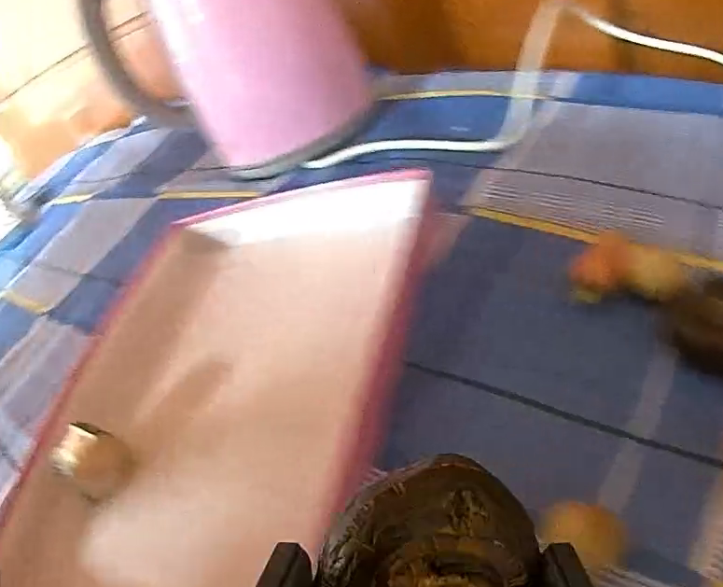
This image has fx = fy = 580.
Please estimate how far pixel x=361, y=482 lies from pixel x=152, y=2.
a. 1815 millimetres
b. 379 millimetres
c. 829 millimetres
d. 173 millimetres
b.
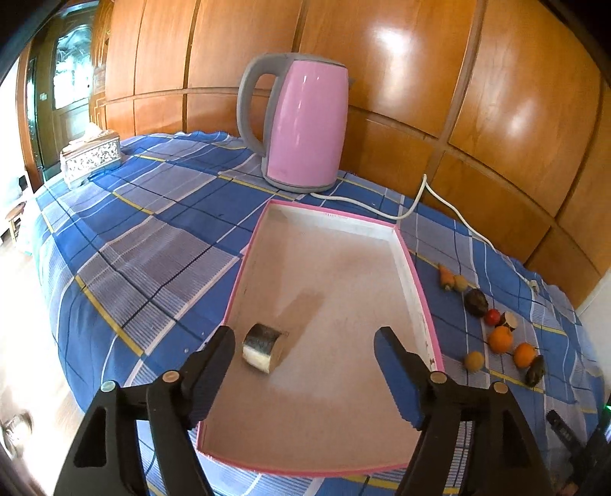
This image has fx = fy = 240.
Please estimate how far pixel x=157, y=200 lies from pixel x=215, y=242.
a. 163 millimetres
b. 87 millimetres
a.
